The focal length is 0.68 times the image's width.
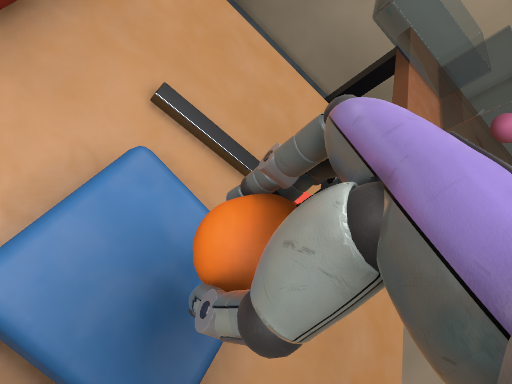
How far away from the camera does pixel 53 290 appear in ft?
0.647

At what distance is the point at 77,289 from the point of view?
0.672 feet

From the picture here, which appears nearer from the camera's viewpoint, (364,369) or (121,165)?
(121,165)

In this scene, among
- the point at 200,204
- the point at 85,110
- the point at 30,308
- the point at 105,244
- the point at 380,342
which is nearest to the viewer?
the point at 30,308

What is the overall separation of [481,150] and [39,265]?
0.215m

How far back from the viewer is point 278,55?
52.6 cm

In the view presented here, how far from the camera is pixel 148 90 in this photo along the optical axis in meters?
0.352

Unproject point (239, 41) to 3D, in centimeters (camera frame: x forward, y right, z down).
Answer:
(47.8, -2.2, -20.4)

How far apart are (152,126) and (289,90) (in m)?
0.242

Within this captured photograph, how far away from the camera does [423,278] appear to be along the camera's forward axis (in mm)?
62

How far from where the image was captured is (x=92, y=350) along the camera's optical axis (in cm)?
19.8

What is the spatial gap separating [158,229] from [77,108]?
0.447ft

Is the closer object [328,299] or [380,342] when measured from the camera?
[328,299]

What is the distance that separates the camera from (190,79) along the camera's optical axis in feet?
1.292

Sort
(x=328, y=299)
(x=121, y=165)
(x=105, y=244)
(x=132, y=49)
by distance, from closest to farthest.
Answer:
(x=328, y=299)
(x=105, y=244)
(x=121, y=165)
(x=132, y=49)

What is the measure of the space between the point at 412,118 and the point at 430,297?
53 millimetres

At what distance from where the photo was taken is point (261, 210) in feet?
0.517

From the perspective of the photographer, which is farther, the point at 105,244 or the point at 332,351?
the point at 332,351

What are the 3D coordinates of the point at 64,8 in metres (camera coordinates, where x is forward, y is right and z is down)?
(0.326, -0.177, -0.170)

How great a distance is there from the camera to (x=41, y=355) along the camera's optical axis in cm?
18.7

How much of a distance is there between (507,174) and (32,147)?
29.4 cm

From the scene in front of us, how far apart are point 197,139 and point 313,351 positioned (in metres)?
0.251

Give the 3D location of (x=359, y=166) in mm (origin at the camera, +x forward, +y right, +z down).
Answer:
(92, 27, -7)
